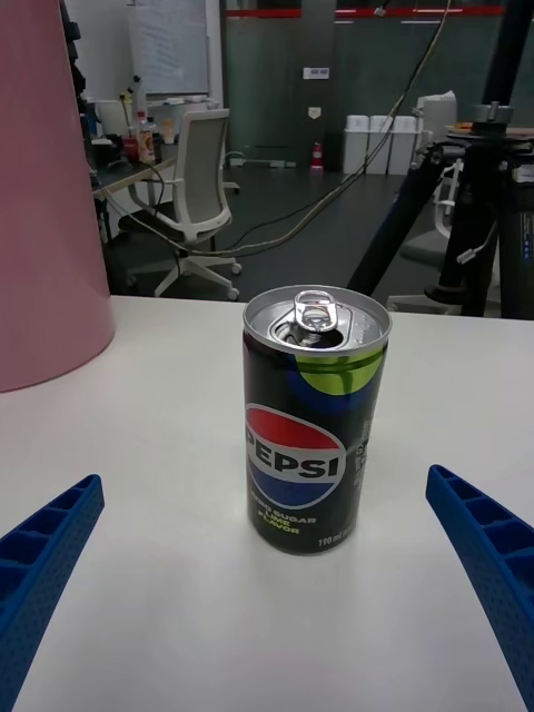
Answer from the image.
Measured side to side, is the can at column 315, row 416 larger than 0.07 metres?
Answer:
no
